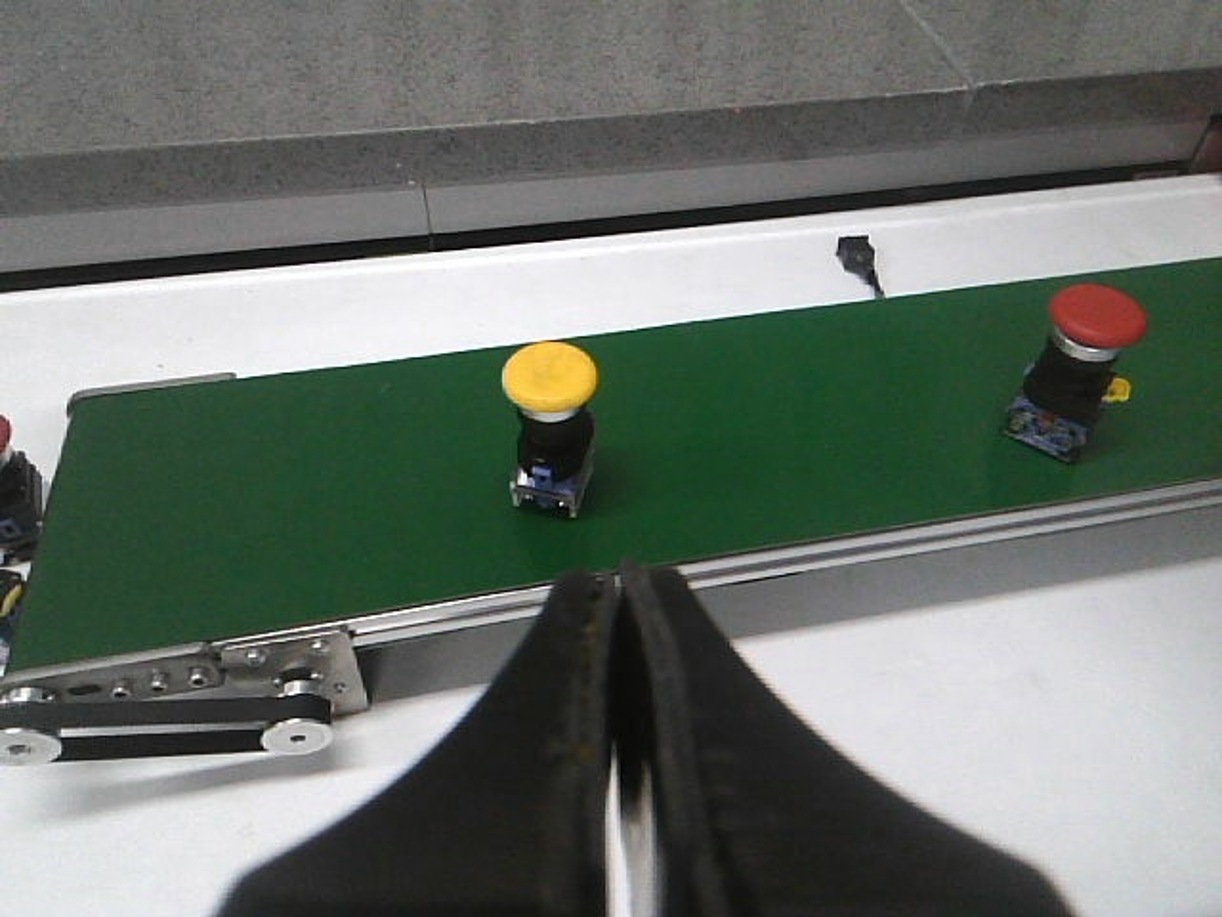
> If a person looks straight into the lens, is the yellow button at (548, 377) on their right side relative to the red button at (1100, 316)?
yes
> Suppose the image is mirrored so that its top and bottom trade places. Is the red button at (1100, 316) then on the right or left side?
right
